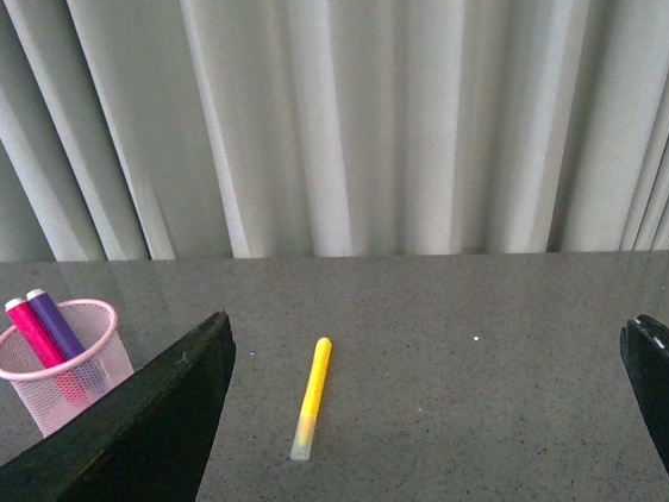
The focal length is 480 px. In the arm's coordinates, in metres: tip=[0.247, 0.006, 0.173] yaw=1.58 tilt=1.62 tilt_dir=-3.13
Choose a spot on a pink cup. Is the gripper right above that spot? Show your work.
Pink cup: pixel (66, 364)
Going straight down, the gripper lands: below the picture
Error right in the picture ≈ -0.243 m
Error up in the picture ≈ 0.177 m
Picture right, in the arm's axes = (cos(yaw), sin(yaw)) = (cos(1.58), sin(1.58)) = (-0.009, 1.000)
Picture up, in the arm's axes = (-sin(yaw), cos(yaw)) = (-1.000, -0.009)
Move = error right × picture right + error up × picture up = -0.243 × (-0.009, 1.000) + 0.177 × (-1.000, -0.009) = (-0.175, -0.245) m
Goal = tip + move = (0.247, 0.006) + (-0.175, -0.245) = (0.072, -0.239) m
Distance to move = √((-0.175)² + (-0.245)²) = 0.301 m
Lined up (within 0.02 m)? 0.301 ≥ 0.02, so no
